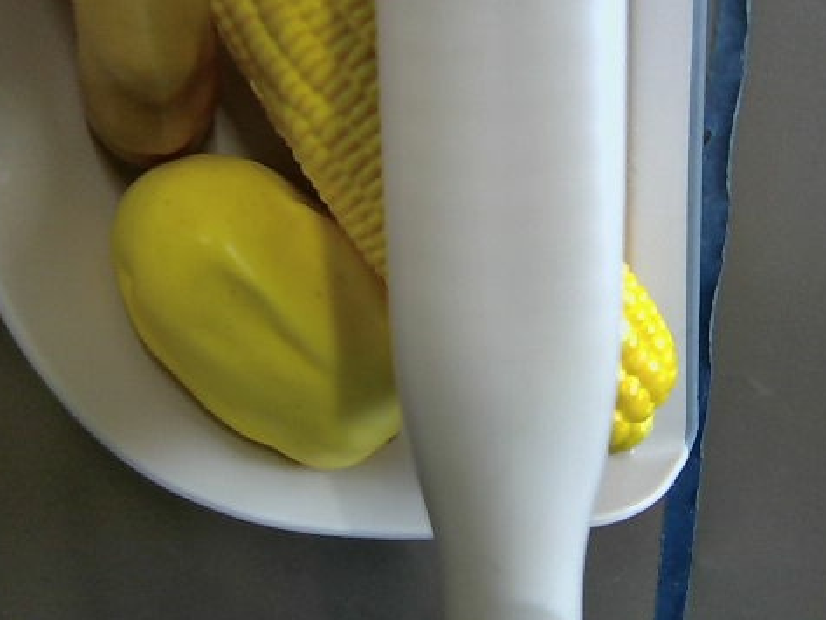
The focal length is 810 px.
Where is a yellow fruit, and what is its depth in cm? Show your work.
Pixel: (247, 290)
Edge pixels: (136, 181), (392, 436)
Apparent span = √((392 - 136)² + (436 - 181)²) = 361 px
Real span ≈ 9.2 cm
Depth = focal length × real span / apparent span = 810 × 9.2 / 361 = 20.6 cm
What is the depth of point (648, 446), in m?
0.250
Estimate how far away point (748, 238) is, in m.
0.232
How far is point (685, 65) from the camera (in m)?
0.218
